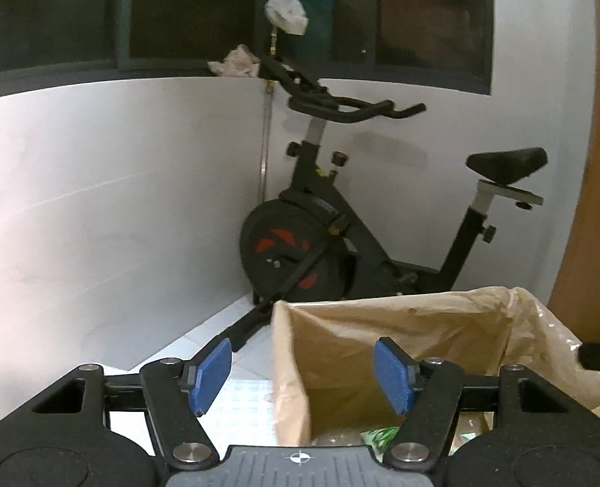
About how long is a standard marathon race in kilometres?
About 42 kilometres
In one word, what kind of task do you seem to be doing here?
Tidying
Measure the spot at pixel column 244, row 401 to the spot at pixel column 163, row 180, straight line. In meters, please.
about 0.91 metres
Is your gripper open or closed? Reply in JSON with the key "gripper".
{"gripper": "open"}
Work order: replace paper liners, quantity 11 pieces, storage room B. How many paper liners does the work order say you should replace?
11 pieces
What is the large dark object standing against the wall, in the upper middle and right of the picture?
It is a black exercise bike.
